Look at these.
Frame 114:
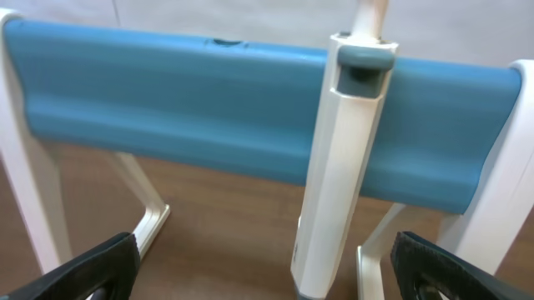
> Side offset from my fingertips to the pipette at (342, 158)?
Right 3.2 centimetres
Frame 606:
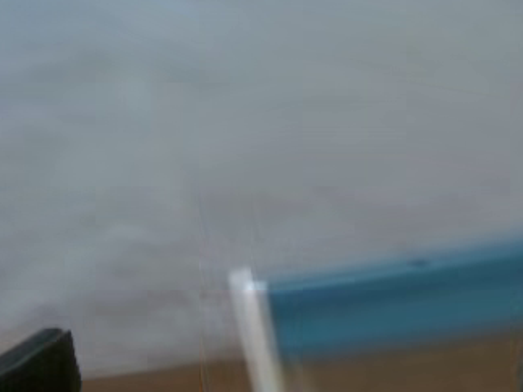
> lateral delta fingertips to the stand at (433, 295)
Right 10.3 centimetres
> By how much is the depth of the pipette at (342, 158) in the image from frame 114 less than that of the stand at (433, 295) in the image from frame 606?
31.5 centimetres
